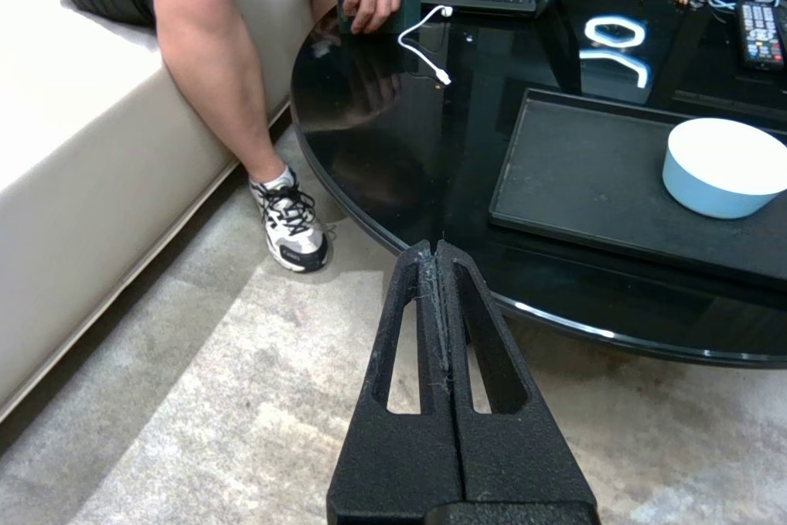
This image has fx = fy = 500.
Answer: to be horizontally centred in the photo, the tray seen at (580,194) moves left.
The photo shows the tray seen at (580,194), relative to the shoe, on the right.
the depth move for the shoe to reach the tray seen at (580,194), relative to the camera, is closer
